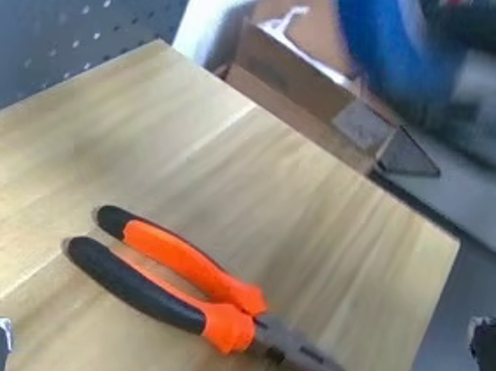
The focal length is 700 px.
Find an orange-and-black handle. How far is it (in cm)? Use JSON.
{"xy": [224, 324], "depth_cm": 34.8}
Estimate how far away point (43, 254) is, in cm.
35.4
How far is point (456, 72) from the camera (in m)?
0.19
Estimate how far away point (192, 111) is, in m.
0.50
